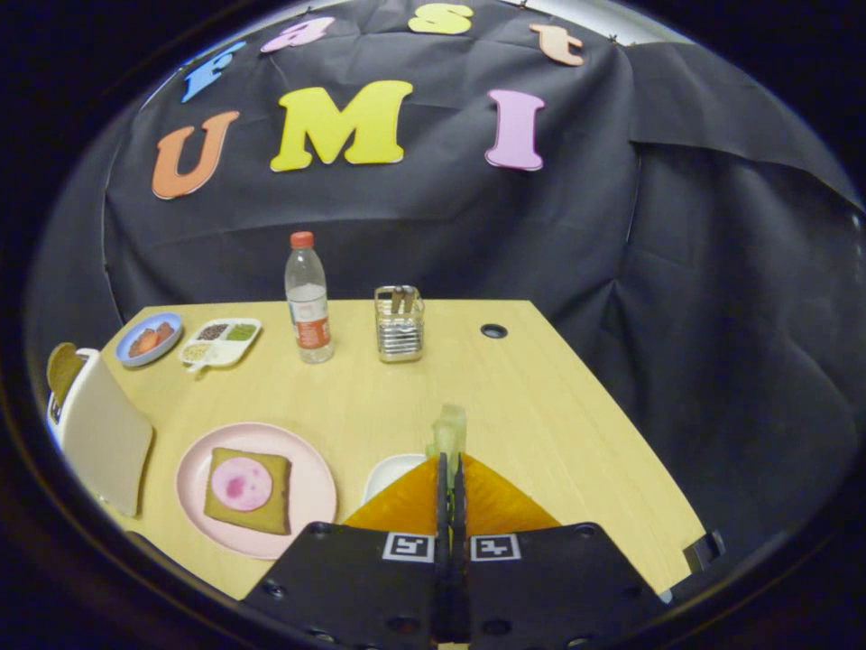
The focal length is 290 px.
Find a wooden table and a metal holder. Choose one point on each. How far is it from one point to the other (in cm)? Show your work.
Wooden table: at (545, 415), depth ~ 40.0 cm
Metal holder: at (399, 323), depth ~ 44.9 cm
Offset across the image ~ 27.0 cm
Depth offset = 44.9 - 40.0 = 4.9 cm
Total distance = sqrt(offset across the image**2 + depth offset**2) = sqrt(27.0**2 + 4.9**2) = 27.4 cm
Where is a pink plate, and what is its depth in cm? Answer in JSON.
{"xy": [312, 483], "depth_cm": 23.5}
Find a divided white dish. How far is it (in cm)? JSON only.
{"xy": [220, 341], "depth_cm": 40.8}
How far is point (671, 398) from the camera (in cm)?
66.9
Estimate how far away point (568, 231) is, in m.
0.78
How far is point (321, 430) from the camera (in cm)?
32.1
